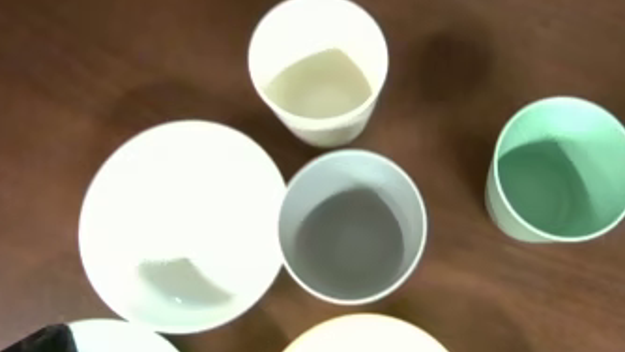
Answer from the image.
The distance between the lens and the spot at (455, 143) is 402 millimeters.
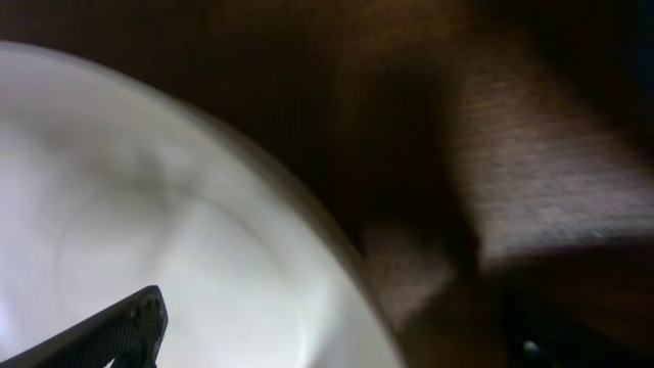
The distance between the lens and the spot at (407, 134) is 100 millimeters.
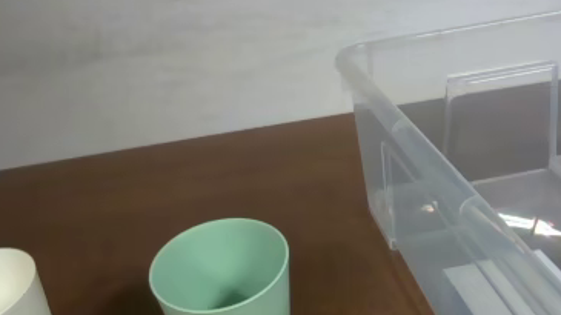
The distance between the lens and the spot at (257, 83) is 619 millimeters.
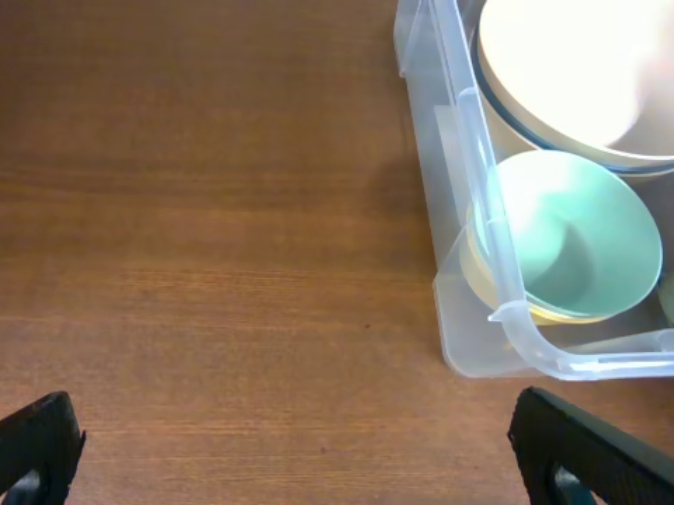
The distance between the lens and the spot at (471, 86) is 259 millimeters.
